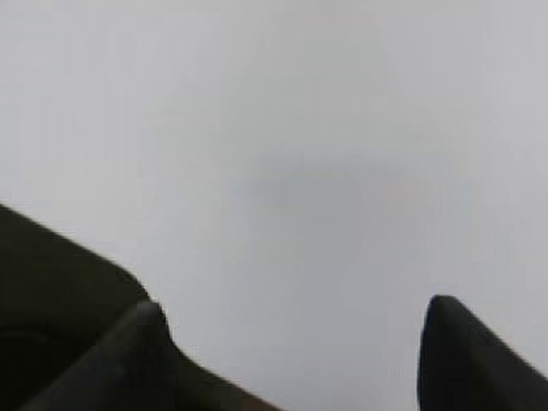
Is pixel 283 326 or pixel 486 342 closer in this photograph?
pixel 486 342

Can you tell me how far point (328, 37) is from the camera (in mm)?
339

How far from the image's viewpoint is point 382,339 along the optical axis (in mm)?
301

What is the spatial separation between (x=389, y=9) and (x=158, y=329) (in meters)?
0.277

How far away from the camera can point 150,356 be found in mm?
102

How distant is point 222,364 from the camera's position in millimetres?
302

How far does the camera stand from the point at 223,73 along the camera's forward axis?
0.336 metres

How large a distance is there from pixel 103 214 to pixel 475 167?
187 millimetres

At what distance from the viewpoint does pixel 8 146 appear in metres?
0.334

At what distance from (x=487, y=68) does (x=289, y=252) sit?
142 mm

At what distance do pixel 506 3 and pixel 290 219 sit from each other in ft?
0.540

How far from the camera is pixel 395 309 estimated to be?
0.996 feet

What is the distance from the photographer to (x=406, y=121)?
326 millimetres

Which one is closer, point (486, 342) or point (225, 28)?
point (486, 342)

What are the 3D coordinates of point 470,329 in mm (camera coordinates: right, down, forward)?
(32, 20, 103)

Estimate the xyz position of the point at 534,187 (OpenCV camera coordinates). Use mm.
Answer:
(130, -9, 316)

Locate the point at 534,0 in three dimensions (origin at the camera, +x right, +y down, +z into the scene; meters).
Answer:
(0.138, -0.109, 0.338)

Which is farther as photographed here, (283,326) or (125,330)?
(283,326)

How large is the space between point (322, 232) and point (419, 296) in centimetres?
5.6

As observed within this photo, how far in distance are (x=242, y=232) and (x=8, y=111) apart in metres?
0.136

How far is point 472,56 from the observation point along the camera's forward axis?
13.12 inches
